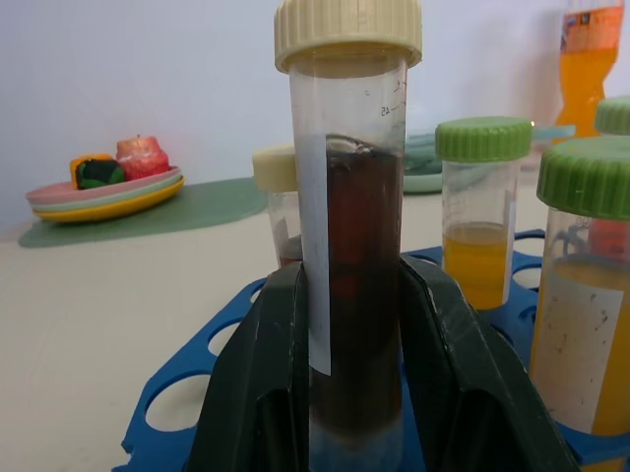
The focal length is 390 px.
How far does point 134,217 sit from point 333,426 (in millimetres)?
479

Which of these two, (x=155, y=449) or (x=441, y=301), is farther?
(x=155, y=449)

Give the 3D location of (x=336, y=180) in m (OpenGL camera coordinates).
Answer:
(0.004, 0.012, -0.081)

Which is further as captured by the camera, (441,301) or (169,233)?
(169,233)

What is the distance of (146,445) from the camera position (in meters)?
0.110

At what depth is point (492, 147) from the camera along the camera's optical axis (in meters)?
0.138

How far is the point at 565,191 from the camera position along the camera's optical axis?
87mm

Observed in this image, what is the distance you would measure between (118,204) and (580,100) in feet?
1.974

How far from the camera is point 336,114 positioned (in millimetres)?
79

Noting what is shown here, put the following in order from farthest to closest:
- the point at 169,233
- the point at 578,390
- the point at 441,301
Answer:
the point at 169,233 → the point at 578,390 → the point at 441,301

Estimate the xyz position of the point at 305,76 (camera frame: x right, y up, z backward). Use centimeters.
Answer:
(-0.2, 3.3, -7.9)

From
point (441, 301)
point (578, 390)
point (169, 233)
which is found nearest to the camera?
point (441, 301)

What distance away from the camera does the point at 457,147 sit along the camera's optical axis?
14.1 centimetres

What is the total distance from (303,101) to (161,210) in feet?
1.572

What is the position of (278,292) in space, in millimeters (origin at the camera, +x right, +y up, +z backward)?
(-7, -11, -78)

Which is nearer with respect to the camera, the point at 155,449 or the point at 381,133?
the point at 381,133

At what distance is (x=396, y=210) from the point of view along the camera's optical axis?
86mm

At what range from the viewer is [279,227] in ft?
0.461

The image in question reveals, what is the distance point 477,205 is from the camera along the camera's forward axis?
5.90 inches

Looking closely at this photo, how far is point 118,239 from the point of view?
43.6 centimetres

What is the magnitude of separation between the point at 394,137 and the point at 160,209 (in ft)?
1.621

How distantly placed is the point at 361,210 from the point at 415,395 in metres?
0.039

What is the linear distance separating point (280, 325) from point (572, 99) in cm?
58.7
